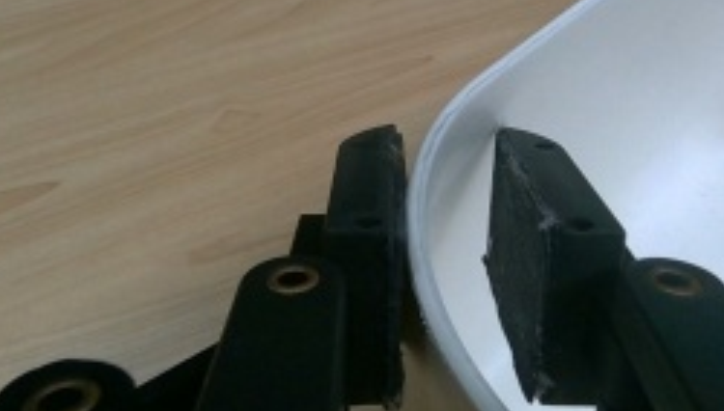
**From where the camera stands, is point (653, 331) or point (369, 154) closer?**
point (653, 331)

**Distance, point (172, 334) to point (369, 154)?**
approx. 5.6 inches

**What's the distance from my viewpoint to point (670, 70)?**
approx. 8.1 inches

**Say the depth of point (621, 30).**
approx. 6.6 inches

